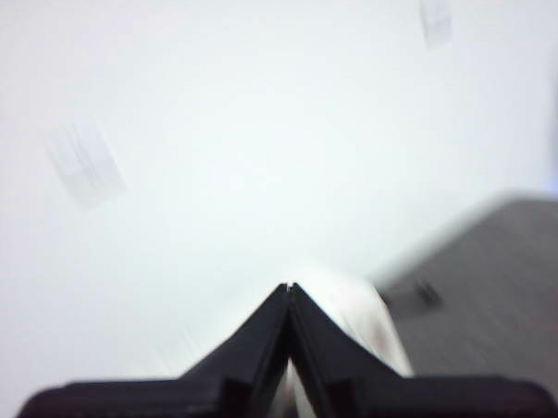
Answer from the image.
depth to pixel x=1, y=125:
67 cm
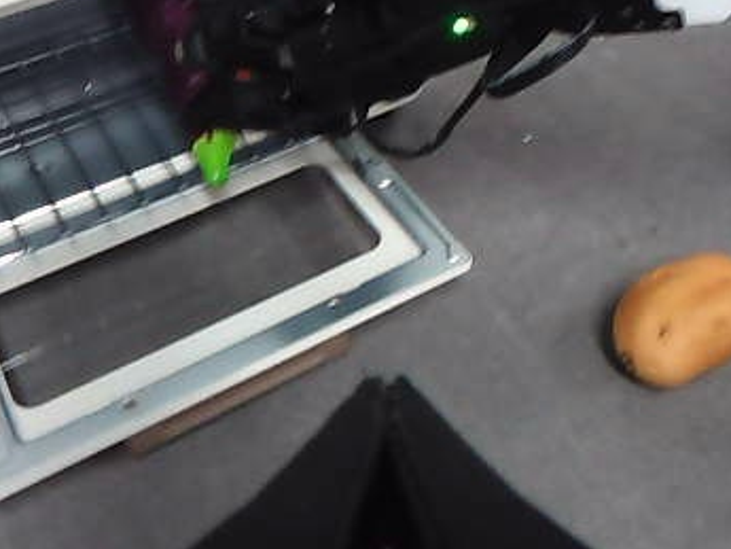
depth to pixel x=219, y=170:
59 cm
